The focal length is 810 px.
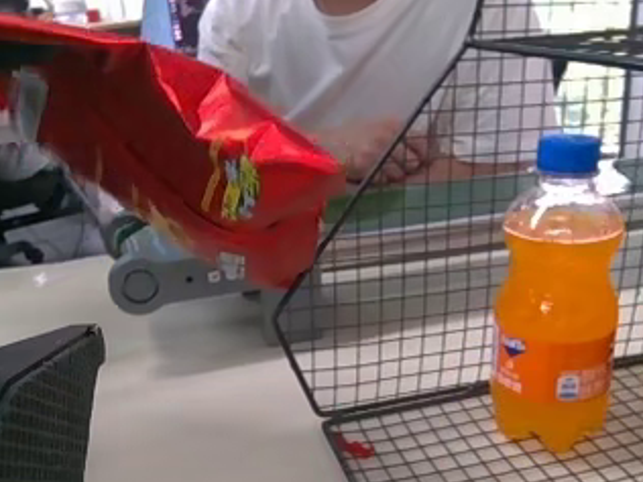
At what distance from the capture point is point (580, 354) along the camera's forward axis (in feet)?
1.28

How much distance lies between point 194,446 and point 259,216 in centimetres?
13.3

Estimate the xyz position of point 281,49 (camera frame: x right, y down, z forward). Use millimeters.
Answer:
(-51, -243, 1052)

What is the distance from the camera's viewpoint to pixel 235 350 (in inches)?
21.65

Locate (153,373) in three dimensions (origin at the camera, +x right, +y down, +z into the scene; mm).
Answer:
(-110, 87, 525)

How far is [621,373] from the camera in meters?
0.49

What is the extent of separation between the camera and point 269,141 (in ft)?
1.38

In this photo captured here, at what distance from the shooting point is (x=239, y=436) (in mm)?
446

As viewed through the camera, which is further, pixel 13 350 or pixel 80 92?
pixel 80 92

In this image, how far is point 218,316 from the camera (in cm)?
60.5

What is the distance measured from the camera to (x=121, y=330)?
1.957 ft

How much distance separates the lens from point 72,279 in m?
0.72

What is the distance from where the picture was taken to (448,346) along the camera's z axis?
21.02 inches

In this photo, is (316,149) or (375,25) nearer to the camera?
(316,149)

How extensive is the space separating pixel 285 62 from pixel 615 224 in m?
0.73

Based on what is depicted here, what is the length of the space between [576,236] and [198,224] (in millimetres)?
185

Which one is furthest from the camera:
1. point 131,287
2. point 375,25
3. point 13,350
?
point 375,25

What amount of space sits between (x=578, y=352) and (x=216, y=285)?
235 mm

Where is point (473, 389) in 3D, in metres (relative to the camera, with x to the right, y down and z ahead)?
(0.090, 0.088, 0.475)

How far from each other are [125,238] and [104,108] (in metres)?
0.22

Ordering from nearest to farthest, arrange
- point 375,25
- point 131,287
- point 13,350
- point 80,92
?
point 13,350
point 80,92
point 131,287
point 375,25

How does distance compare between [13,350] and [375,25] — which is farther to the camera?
[375,25]
